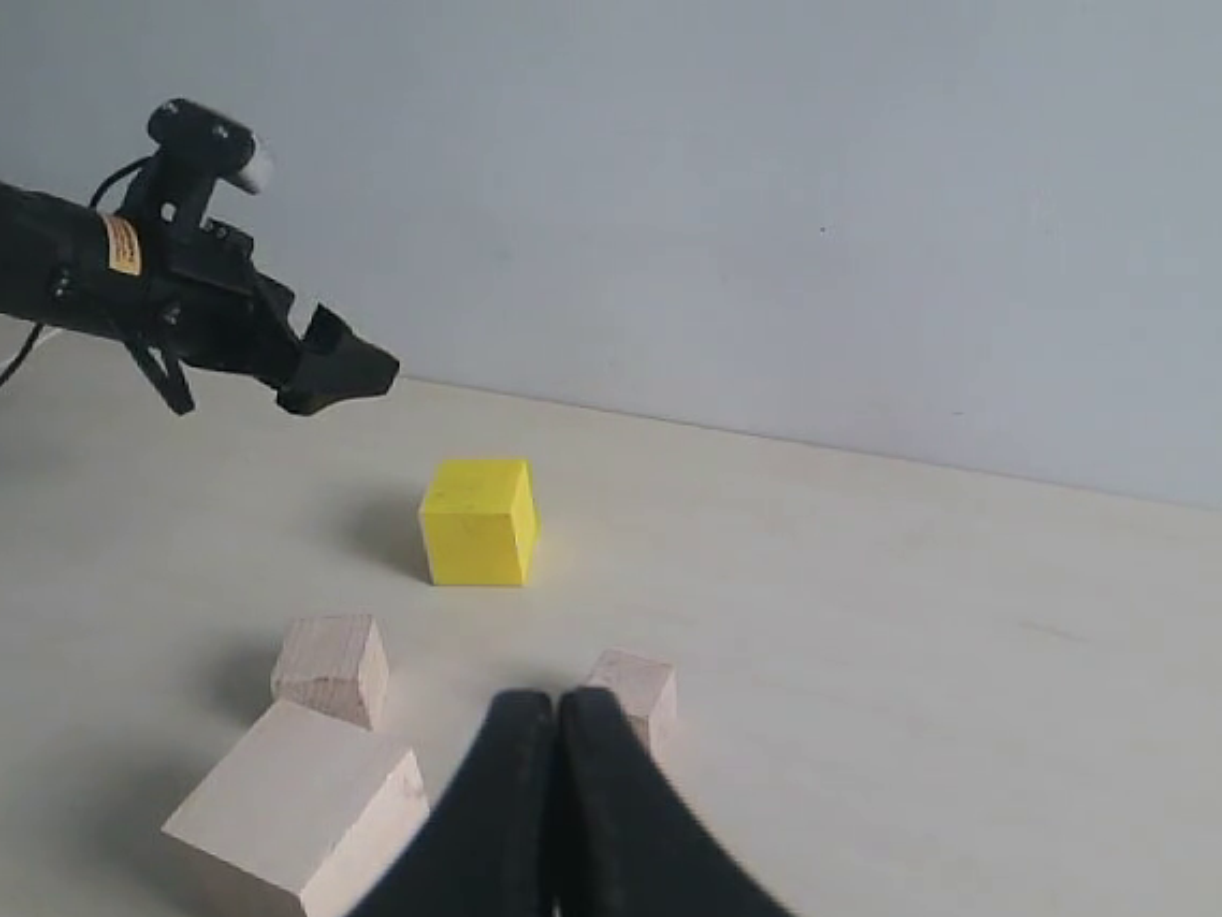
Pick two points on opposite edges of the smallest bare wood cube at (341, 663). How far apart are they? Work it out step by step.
Real span ≈ 6.2 cm
Edge pixels: (284, 645), (388, 679)
Span in pixels = √((388 − 284)² + (679 − 645)²) = 109 px
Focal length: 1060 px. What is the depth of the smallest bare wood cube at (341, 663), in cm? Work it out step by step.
Depth = focal length × real span ÷ span in pixels = 1060 × 6.2 ÷ 109 = 60.3 cm
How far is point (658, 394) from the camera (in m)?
0.789
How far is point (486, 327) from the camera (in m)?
0.823
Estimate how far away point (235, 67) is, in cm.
77.7
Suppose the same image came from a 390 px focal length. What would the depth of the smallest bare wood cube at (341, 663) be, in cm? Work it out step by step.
Depth = focal length × real span ÷ span in pixels = 390 × 6.2 ÷ 109 = 22.2 cm
